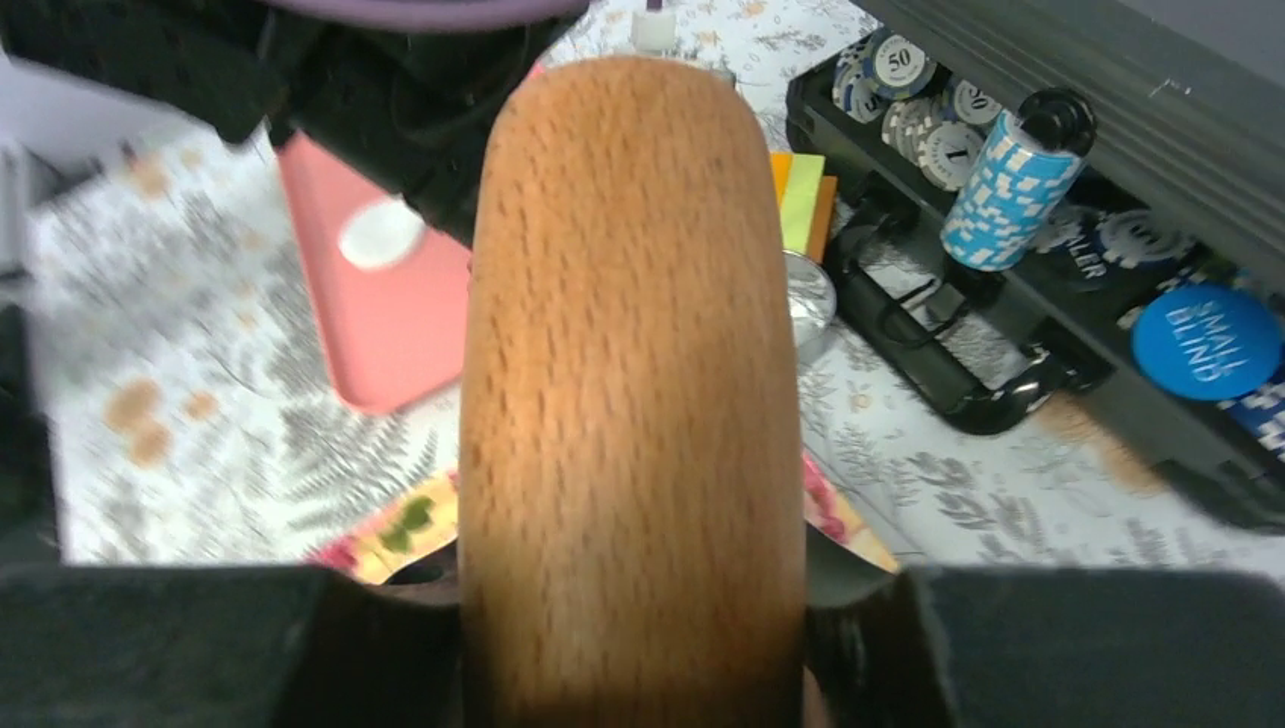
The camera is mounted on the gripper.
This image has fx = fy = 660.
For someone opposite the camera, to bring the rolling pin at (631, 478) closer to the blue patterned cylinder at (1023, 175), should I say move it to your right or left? Left
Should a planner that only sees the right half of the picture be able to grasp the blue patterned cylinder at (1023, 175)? Yes
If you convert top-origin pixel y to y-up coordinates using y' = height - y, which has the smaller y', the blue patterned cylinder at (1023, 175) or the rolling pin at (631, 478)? The rolling pin
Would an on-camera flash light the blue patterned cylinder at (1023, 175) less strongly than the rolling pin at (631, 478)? Yes
